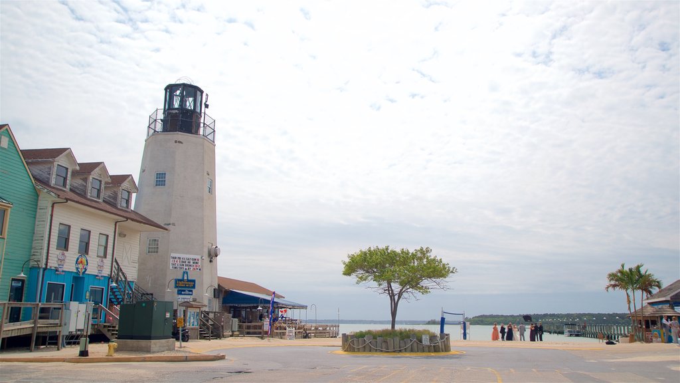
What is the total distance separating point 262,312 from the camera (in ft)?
161

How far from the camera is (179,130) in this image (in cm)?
4350

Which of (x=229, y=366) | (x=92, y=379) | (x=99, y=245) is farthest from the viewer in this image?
(x=99, y=245)

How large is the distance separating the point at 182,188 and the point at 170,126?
5784 mm

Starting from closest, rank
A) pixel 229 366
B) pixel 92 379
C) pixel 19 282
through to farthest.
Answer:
pixel 92 379 < pixel 229 366 < pixel 19 282

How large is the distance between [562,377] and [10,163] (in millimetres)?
25616

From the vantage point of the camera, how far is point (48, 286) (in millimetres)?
27172

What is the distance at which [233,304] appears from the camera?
46250 mm

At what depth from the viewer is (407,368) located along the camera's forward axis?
17594mm

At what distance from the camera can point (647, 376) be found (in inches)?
631

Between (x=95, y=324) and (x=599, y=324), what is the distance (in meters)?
71.9

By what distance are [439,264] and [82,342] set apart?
20.3m

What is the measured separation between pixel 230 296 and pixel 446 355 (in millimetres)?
26468

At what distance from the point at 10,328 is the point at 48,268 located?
286 inches

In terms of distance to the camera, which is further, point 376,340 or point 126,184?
point 126,184

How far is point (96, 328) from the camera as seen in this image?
27391mm

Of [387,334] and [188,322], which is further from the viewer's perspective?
[188,322]

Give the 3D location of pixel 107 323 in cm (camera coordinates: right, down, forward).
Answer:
(-1255, 713, 2839)

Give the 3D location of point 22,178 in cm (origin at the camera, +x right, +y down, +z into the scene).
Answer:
(-1590, -65, 2633)

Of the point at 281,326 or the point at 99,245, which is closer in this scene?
the point at 99,245

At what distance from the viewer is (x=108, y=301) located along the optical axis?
32156mm

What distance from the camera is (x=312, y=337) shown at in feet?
163

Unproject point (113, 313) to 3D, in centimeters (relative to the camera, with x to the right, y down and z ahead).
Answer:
(-1323, 713, 3073)
